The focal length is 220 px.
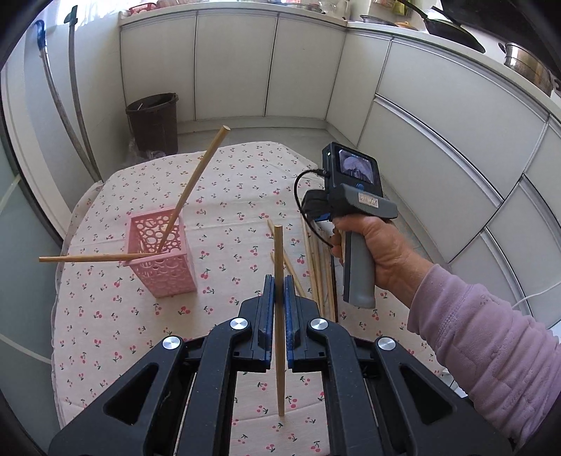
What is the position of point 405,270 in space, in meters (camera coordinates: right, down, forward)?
(0.132, 0.044, 0.197)

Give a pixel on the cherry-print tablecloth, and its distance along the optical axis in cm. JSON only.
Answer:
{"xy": [228, 182], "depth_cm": 42.9}

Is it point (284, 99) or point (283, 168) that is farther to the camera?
point (284, 99)

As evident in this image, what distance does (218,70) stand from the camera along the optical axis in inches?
33.37

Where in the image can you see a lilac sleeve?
(491,333)

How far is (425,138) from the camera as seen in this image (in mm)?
615

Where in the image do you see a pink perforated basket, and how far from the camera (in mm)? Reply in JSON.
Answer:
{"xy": [166, 254], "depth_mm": 203}

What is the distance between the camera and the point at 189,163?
0.461 metres

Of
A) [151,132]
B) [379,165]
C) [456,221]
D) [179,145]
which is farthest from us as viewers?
[179,145]

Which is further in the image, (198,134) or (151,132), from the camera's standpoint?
(198,134)

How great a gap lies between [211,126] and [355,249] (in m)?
1.169

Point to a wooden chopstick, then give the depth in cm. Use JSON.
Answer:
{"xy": [279, 253], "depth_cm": 12.9}

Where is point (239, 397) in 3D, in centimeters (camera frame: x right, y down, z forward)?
(-4.9, 20.1, 19.7)

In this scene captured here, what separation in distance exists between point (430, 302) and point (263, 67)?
3.927 feet

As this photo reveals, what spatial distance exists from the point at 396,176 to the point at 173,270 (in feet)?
2.942

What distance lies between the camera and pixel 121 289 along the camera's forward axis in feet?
0.840

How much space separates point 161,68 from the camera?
72.6cm

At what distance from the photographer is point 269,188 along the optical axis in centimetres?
43.1

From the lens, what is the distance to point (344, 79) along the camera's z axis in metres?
0.955

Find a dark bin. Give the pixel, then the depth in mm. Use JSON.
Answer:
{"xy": [154, 119], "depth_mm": 713}

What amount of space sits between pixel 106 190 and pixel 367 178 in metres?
0.546

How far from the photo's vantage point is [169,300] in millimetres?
265
